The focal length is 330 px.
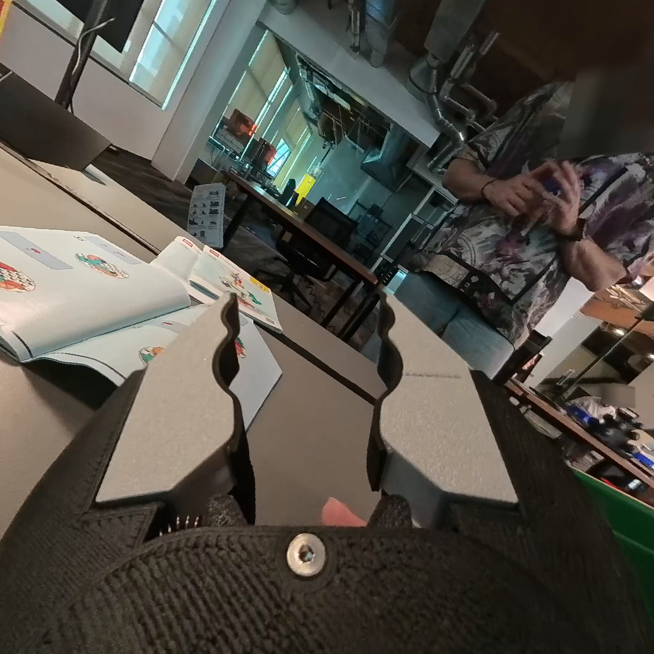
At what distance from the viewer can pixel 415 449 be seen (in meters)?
0.07

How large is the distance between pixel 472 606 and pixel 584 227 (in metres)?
1.08

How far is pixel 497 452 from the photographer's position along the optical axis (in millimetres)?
72

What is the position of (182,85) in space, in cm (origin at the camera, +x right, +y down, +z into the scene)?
(-201.3, -331.8, 443.0)

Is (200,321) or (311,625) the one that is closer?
(311,625)

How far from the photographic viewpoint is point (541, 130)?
0.95 meters

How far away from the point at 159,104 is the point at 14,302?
5432 millimetres

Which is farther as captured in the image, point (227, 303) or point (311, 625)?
point (227, 303)

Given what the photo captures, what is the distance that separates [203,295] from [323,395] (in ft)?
0.57

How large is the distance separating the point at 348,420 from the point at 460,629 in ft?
0.99

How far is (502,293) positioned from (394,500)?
109.4 cm

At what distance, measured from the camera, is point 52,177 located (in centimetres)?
37.8

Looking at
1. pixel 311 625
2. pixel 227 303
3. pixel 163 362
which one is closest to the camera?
pixel 311 625

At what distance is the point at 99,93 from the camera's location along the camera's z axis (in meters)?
3.52

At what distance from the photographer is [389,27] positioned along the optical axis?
3.48 metres

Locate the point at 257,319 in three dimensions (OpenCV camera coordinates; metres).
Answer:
(-0.088, -0.009, 0.403)

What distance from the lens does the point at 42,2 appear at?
2.64m

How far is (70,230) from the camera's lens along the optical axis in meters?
0.30

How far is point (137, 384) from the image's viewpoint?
84mm

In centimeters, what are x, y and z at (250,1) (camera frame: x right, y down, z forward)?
(-102.5, -423.7, 424.5)

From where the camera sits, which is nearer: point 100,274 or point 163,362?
point 163,362

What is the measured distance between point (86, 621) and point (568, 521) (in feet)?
0.25

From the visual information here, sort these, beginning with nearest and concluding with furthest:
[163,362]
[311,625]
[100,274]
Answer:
[311,625] < [163,362] < [100,274]
